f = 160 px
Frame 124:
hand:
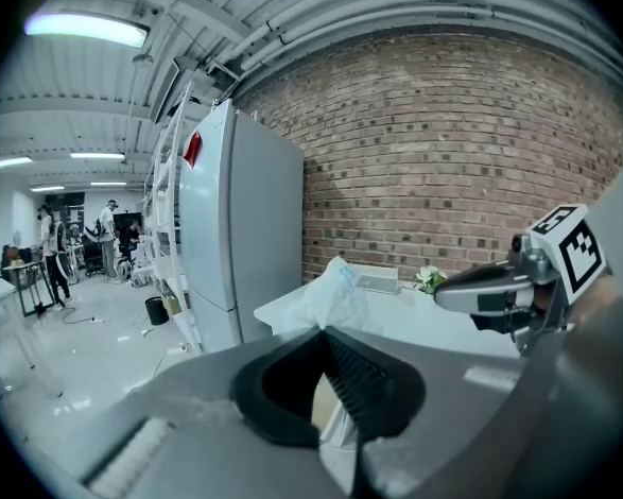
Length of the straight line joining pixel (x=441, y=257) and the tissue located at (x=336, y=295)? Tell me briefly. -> 796 mm
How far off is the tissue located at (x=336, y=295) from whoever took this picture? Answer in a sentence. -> The tissue located at (x=336, y=295) sits about 118 mm away.
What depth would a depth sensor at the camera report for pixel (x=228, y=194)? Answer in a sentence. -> That's 531 mm.
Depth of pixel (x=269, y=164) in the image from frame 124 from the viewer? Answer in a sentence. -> The camera is 681 mm from pixel (x=269, y=164) in the image from frame 124.
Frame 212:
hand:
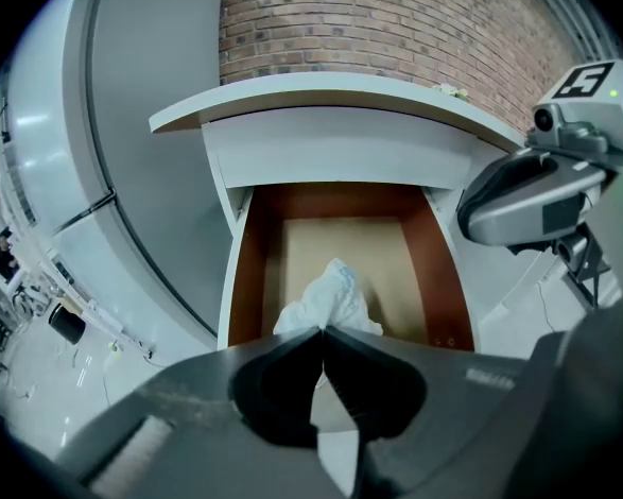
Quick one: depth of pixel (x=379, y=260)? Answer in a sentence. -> Pixel (x=379, y=260) sits about 270 mm away.
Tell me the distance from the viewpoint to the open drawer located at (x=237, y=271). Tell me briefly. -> Somewhere near 183 mm.
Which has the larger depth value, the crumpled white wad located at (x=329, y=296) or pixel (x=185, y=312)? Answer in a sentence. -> Pixel (x=185, y=312) is further.
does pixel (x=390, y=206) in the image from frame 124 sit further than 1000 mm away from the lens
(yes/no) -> no
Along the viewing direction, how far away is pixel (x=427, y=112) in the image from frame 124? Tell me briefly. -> Estimated at 537 mm.
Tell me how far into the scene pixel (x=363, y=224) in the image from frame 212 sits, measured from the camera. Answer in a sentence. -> That's 308 mm.
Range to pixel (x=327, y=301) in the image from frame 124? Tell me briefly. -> Roughly 115 mm from the viewpoint.
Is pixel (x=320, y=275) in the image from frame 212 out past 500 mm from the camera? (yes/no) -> no
